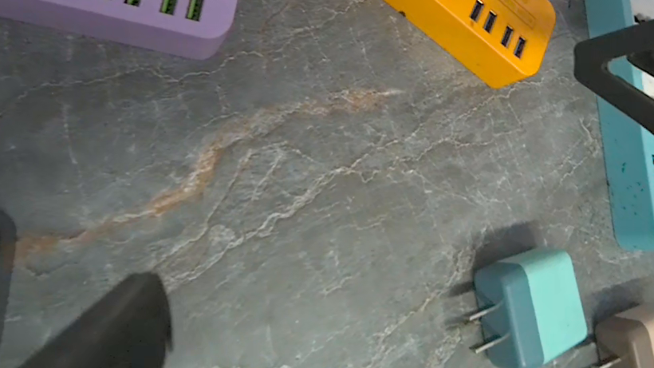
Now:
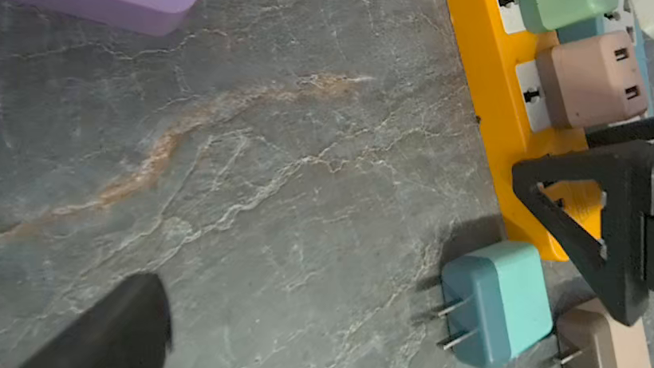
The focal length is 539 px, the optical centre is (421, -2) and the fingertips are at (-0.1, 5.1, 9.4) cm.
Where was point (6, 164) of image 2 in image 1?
[72, 178]
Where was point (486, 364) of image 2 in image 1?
out of view
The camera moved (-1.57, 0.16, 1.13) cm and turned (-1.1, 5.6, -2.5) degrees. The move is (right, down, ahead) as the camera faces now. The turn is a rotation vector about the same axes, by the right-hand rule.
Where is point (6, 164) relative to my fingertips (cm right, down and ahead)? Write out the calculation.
Match in image 1: (72, 178)
Lens distortion: small
Without the rotation = (72, 178) rotated by (1.1, -5.6, 2.5) degrees = (-14, 162)
Disparity in x = -14 − 6 = -20 px
Pixels from centre = -14 − 421 = -435 px
Depth = (focal length × move right − pixels from centre × move ahead) / disparity = (539 × (-1.57) − (-435) × 1.13) / (-20) = (-846.23 − (-491.55)) / (-20) = -354.68 / (-20) = 17.7 cm
Right of the camera ≈ -13.7 cm
Down from the camera ≈ 5.1 cm
From the fingertips = (right, down, depth) − fingertips = (-13.7, 5.1, 17.7) − (-0.1, 5.1, 9.4) = (-13.6, 0.0, 8.3) cm
Between the fingers? no
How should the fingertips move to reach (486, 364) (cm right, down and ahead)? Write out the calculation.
Match in image 1: out of view, so can't triangulate
Estimated depth ≈ 23.8 cm
Right of the camera ≈ 2.9 cm
Down from the camera ≈ 15.1 cm
From the fingertips = (right, down, depth) − fingertips = (2.9, 15.1, 23.8) − (-0.1, 5.1, 9.4) = (3.0, 10.0, 14.4) cm
Between the fingers? no
